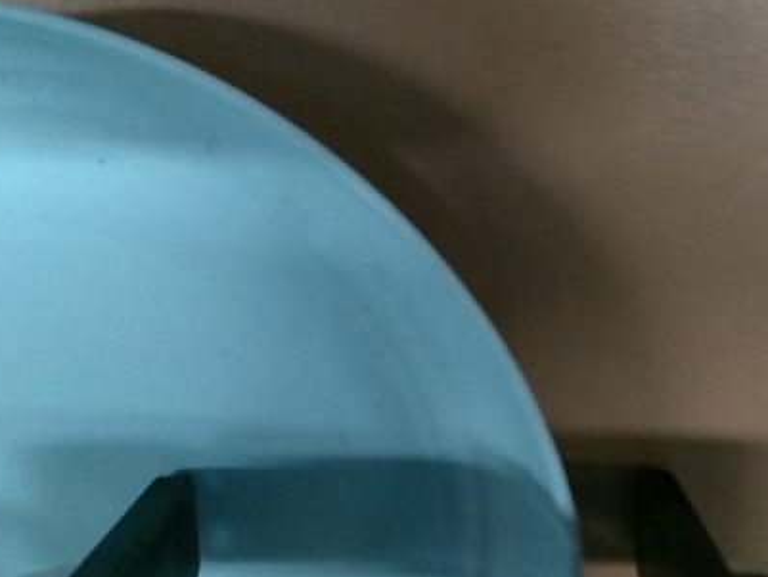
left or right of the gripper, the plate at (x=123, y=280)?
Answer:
My answer: left.
